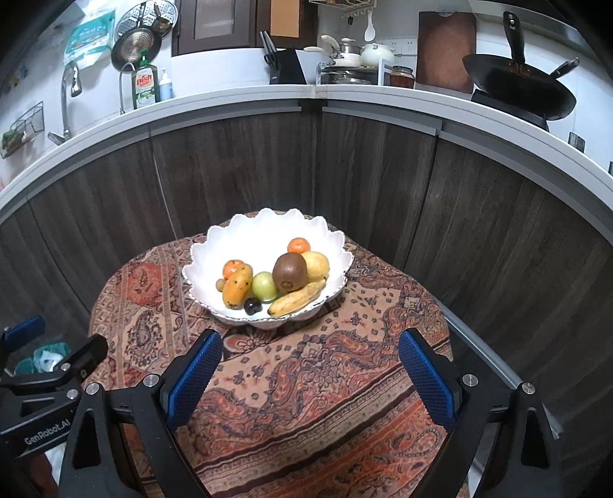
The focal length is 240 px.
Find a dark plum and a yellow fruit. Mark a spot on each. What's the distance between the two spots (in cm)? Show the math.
Dark plum: at (253, 305), depth ≈ 35.4 cm
Yellow fruit: at (317, 265), depth ≈ 38.5 cm
Offset across the image ≈ 11.6 cm
Depth offset = 38.5 - 35.4 = 3.1 cm
Straight-line distance = √(offset across the image² + depth offset²) = √(11.6² + 3.1²) = 12.0 cm
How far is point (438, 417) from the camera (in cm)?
6.3
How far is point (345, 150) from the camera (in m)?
0.54
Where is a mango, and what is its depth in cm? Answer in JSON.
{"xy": [238, 289], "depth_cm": 34.5}
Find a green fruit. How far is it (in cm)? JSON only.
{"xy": [264, 285], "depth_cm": 36.4}
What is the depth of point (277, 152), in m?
0.60
